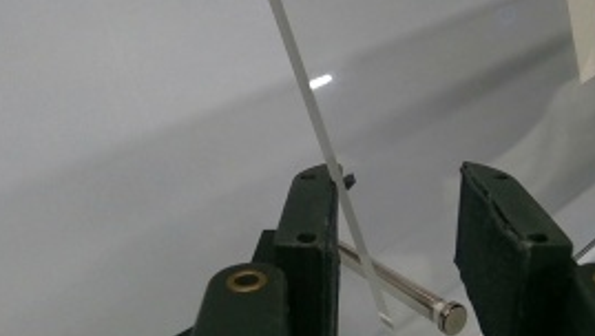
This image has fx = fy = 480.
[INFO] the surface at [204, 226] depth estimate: 17 cm.
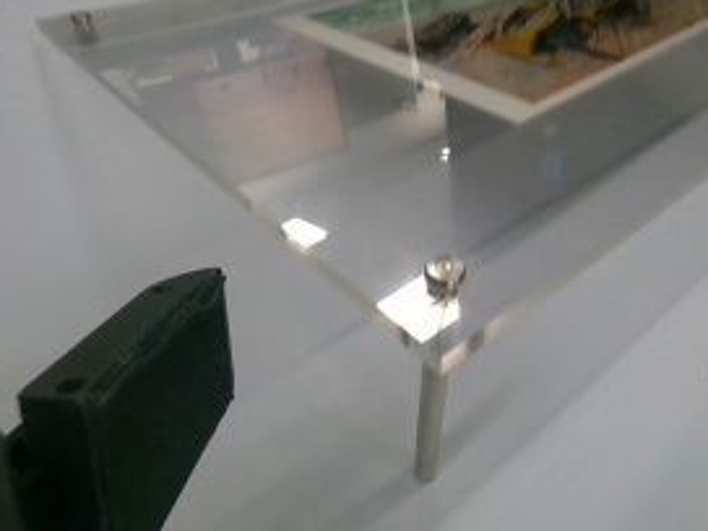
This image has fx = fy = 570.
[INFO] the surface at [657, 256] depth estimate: 21 cm.
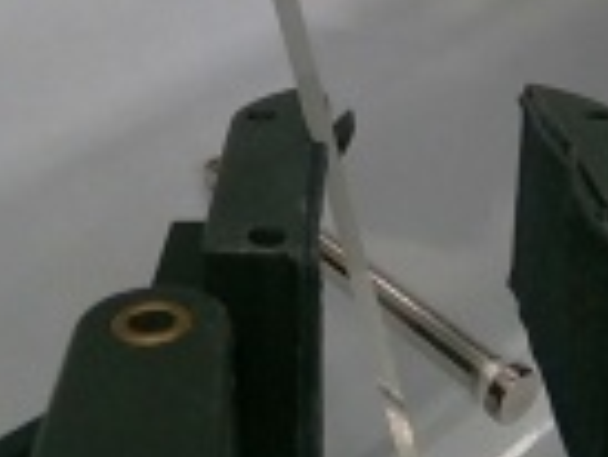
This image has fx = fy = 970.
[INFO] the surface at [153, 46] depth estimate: 18 cm.
